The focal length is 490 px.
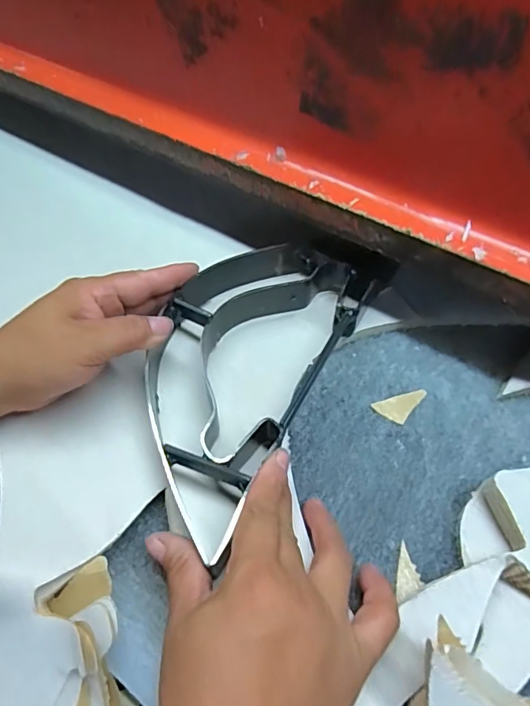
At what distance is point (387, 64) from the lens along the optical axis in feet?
0.91

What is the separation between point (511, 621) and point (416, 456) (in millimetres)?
103

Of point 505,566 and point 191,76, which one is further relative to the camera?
point 191,76

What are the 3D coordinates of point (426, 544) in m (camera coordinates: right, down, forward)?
(0.093, 0.112, 0.284)

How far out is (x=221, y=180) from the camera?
386 mm

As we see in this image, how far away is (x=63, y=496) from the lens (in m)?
0.28

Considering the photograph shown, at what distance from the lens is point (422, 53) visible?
0.864 feet

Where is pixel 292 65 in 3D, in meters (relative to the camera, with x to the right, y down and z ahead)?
(0.016, -0.174, 0.316)

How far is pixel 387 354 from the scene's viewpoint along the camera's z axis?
1.209 ft

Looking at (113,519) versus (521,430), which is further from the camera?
(521,430)

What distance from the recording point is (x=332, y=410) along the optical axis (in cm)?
34.2

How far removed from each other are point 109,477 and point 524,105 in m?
0.30

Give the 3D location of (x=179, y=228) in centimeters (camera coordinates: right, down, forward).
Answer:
(-7.7, -10.9, 44.5)

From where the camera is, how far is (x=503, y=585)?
258mm

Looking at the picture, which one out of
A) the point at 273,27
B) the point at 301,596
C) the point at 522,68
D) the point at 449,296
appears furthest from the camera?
the point at 449,296

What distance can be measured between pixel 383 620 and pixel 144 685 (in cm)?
12.6

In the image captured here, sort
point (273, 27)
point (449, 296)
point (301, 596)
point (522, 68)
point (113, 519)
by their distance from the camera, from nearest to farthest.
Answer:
point (301, 596)
point (522, 68)
point (113, 519)
point (273, 27)
point (449, 296)

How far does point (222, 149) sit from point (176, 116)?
53 mm

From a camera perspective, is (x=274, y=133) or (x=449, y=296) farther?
(x=449, y=296)

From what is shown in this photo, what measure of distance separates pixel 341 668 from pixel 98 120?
0.43 m

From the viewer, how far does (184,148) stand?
15.08 inches

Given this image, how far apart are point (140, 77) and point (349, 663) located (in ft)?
1.55

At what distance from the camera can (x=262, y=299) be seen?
1.153 feet
